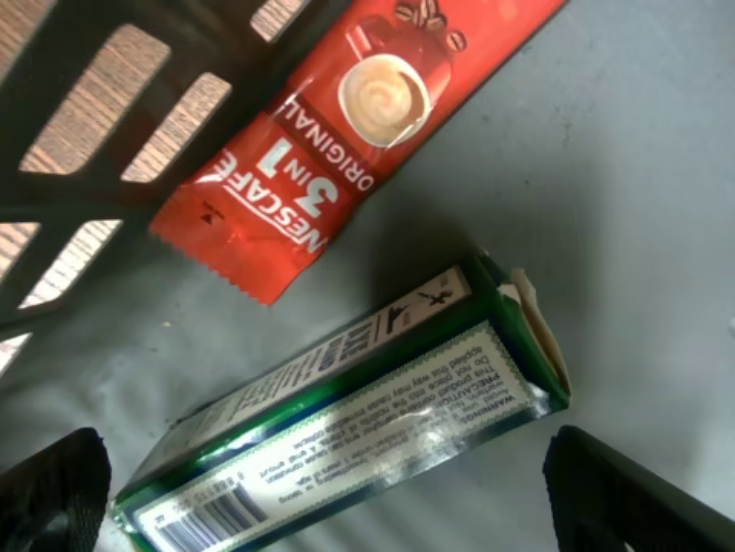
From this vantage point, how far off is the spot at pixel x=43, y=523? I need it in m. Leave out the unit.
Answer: 0.071
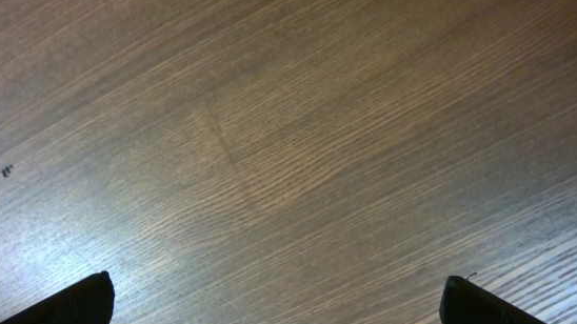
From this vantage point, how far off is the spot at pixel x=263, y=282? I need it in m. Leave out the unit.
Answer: 0.253
